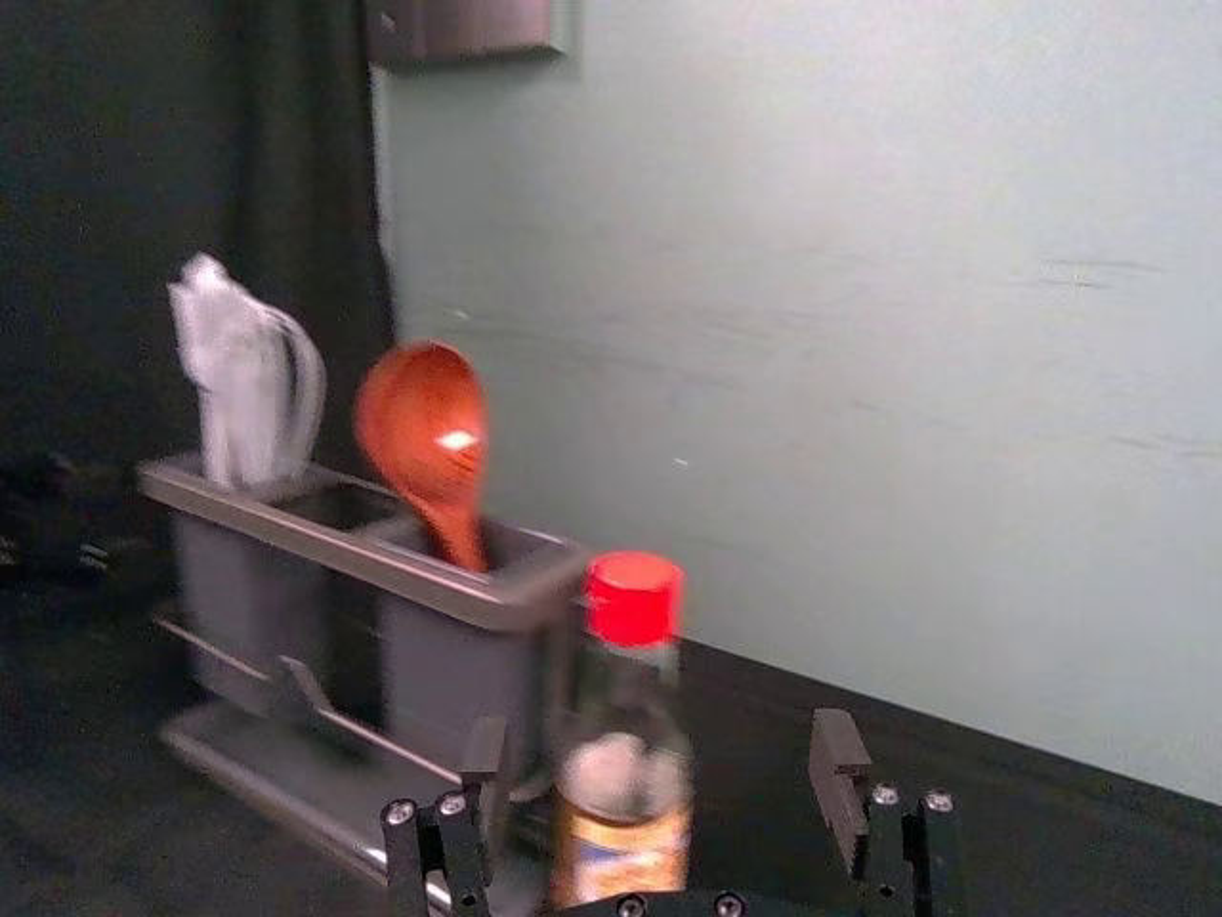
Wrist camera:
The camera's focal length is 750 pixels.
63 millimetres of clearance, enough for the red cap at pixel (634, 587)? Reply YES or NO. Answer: YES.
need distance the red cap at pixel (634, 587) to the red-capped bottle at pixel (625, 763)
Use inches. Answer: 2.5
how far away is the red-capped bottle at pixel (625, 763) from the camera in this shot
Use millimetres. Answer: 259
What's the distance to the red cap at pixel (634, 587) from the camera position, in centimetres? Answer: 24.5
